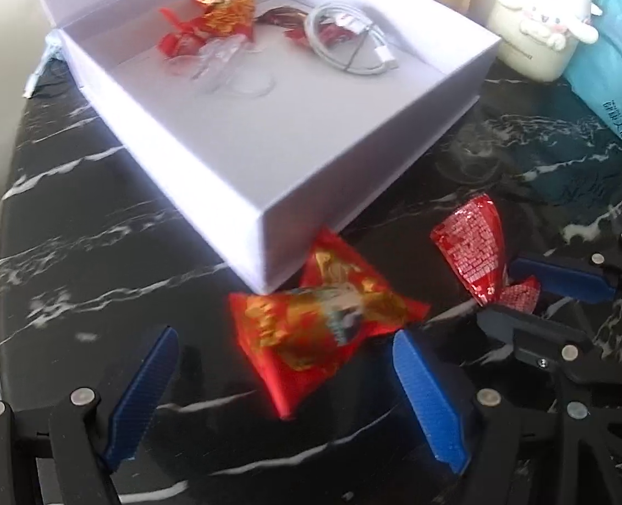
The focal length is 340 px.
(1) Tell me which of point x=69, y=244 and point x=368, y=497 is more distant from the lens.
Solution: point x=69, y=244
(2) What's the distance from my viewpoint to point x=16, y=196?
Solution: 5.9 in
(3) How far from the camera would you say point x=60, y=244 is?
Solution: 5.6 in
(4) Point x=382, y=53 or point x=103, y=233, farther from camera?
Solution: point x=382, y=53
